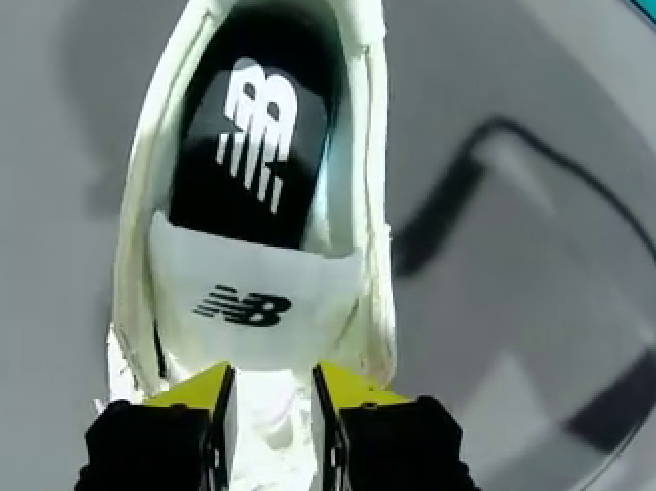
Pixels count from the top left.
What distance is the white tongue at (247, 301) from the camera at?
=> About 4.4 in
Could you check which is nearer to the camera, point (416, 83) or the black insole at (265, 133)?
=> The black insole at (265, 133)
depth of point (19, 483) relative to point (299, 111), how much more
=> About 1.5 in
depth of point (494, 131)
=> About 9.0 in
